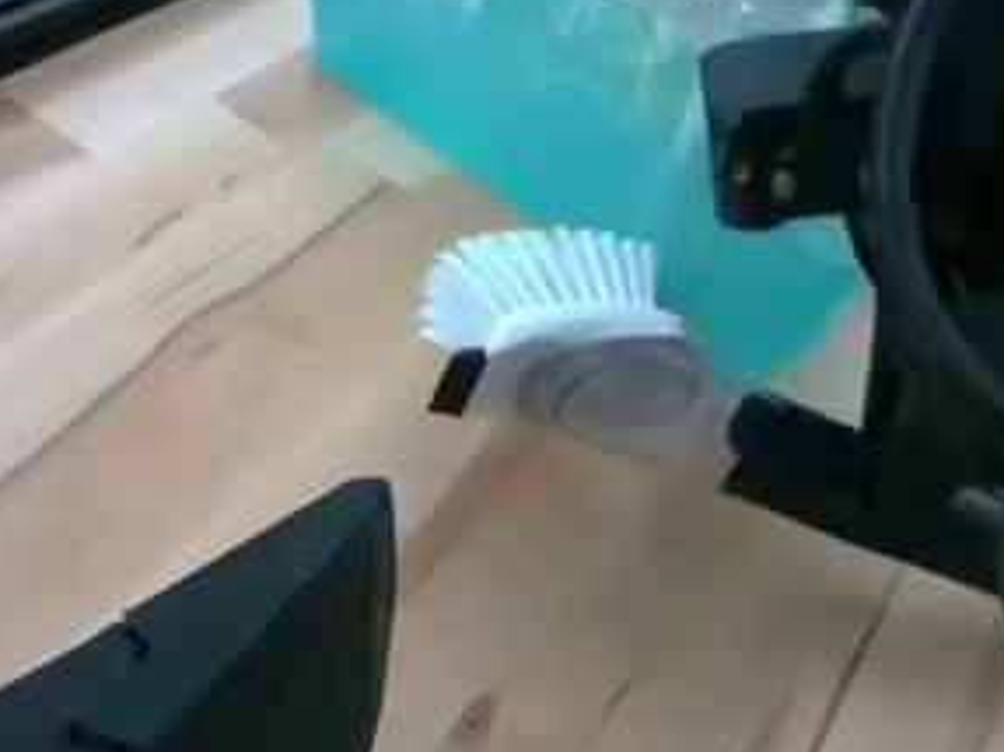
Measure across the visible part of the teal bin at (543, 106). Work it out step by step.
Real span ≈ 9.4 cm
Edge pixels: (503, 198), (643, 10)
Span in the image = √((643 − 503)² + (198 − 10)²) = 234 px
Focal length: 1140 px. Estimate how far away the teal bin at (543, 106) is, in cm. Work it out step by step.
Depth = focal length × real span / span in the image = 1140 × 9.4 / 234 = 45.8 cm
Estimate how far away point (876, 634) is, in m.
0.392
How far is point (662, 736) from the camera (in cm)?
34.2
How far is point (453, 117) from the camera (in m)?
0.454
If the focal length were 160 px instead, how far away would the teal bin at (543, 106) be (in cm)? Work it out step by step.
Depth = focal length × real span / span in the image = 160 × 9.4 / 234 = 6.4 cm
